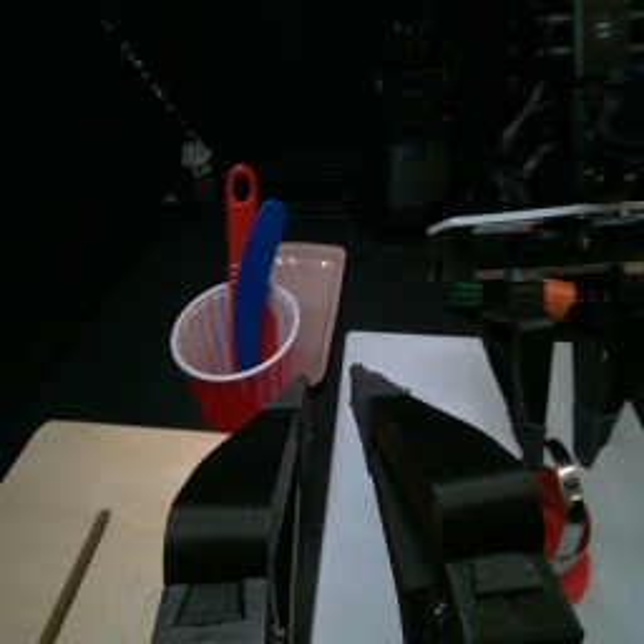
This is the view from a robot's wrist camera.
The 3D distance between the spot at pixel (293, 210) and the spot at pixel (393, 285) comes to 21.8 centimeters.
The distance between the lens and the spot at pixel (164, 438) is 23.2 centimeters.
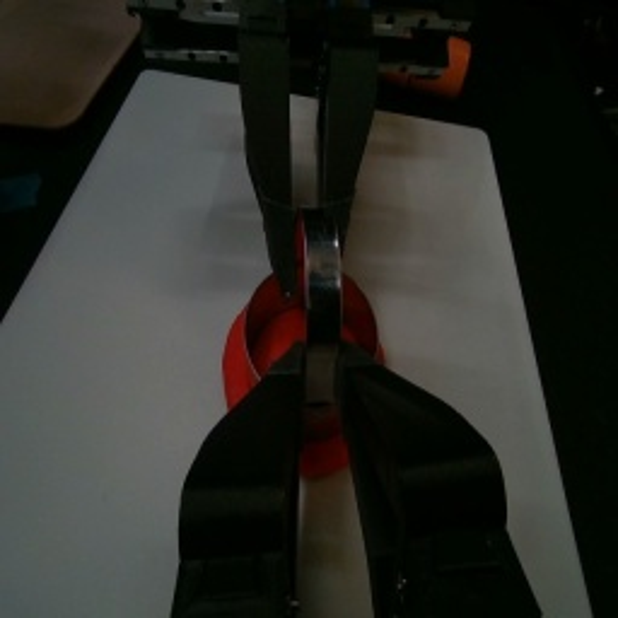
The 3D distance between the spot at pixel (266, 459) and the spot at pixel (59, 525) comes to 9.3 centimeters.
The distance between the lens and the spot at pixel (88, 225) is 18.3 centimeters.
